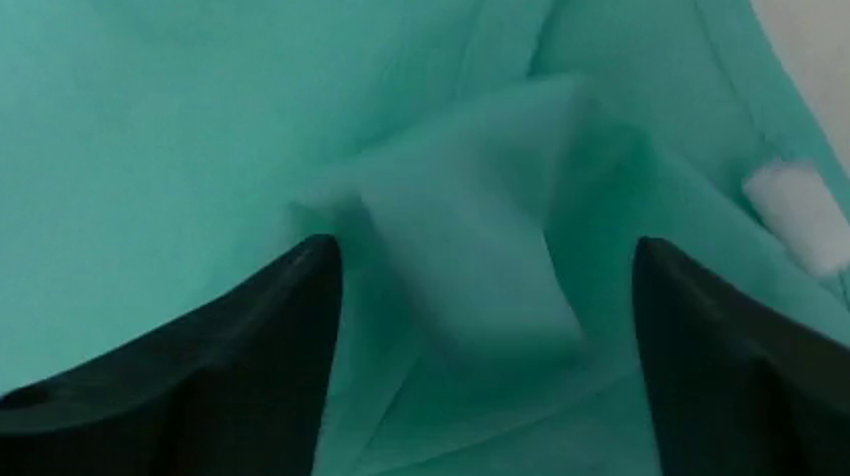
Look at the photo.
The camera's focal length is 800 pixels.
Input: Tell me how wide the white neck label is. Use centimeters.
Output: 1.6 cm
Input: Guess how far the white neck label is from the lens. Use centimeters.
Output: 17.8 cm
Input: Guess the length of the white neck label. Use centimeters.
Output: 2.9 cm
